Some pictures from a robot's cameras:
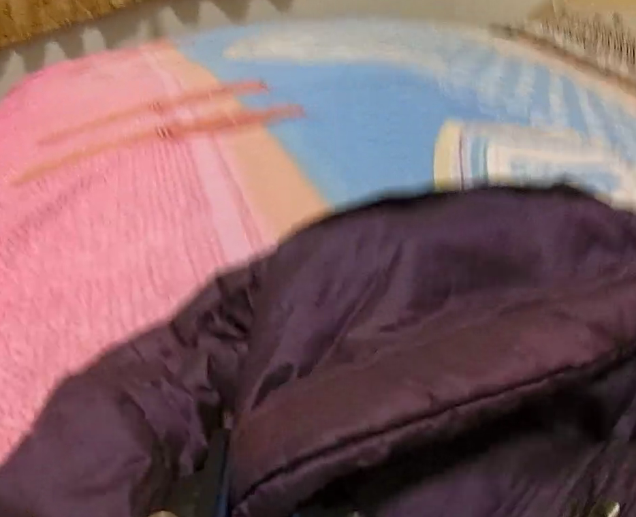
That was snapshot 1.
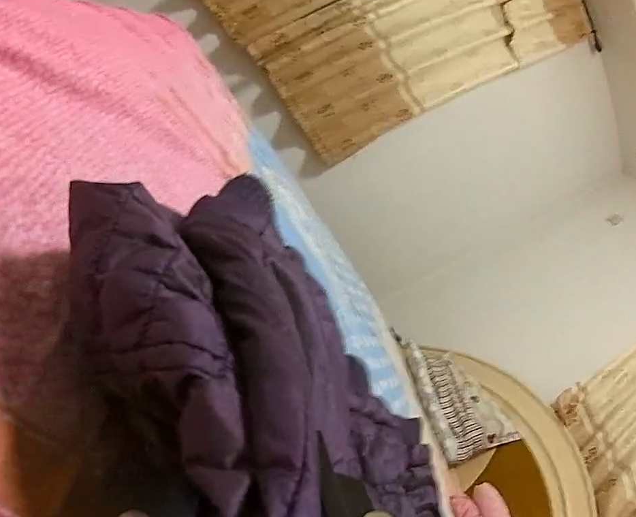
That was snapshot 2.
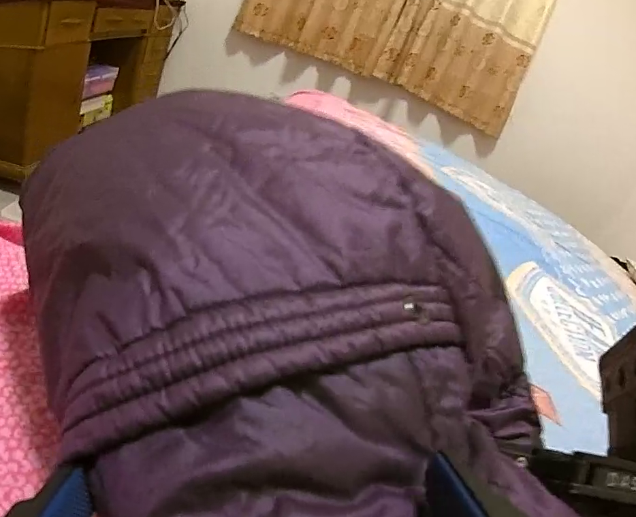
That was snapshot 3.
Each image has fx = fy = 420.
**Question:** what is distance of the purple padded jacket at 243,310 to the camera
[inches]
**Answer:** Roughly 3.8 inches.

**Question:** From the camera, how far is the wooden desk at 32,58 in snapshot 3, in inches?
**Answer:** Roughly 37.3 inches.

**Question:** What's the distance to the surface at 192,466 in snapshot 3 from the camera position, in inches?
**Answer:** Roughly 3.1 inches.

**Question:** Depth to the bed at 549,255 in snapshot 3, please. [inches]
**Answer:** Roughly 30.2 inches.

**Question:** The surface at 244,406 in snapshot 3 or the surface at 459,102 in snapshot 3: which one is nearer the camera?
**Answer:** The surface at 244,406 in snapshot 3.

